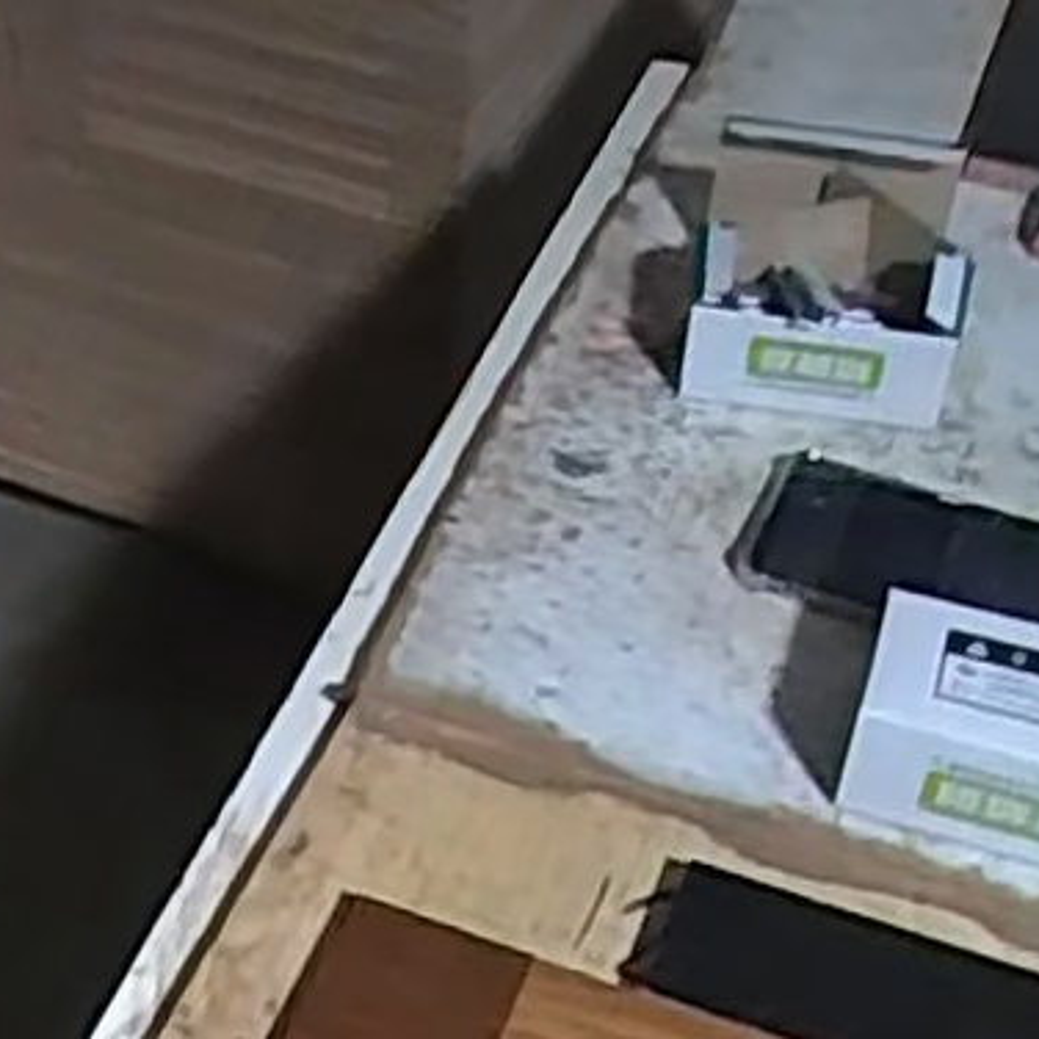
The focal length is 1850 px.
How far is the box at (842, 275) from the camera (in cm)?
81.1
